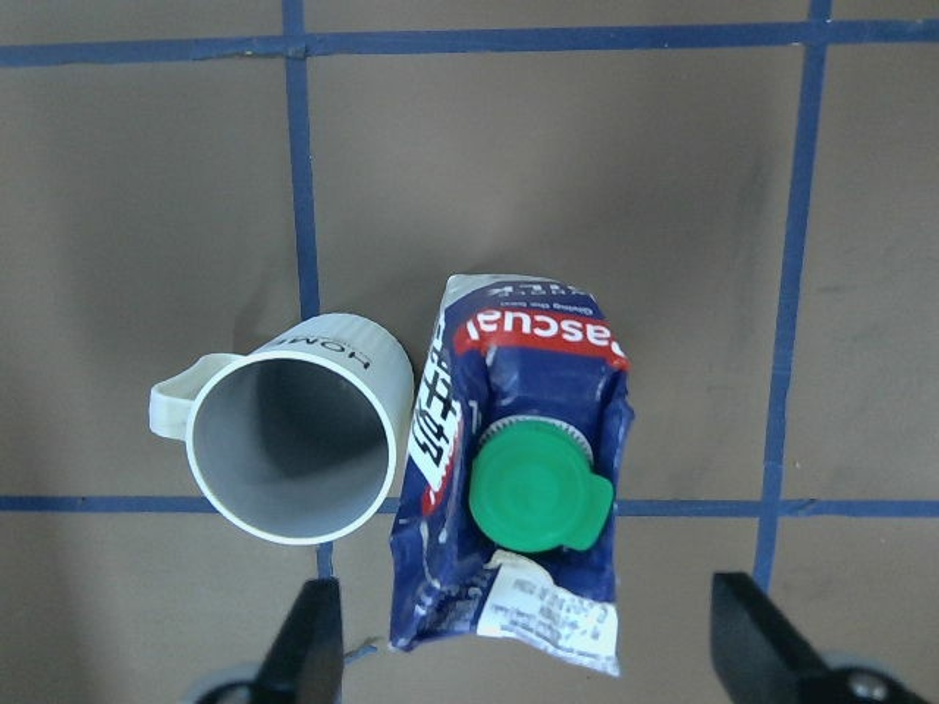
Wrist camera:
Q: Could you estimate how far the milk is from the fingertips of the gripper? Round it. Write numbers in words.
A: three centimetres
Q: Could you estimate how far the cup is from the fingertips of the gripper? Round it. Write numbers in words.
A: twenty-one centimetres
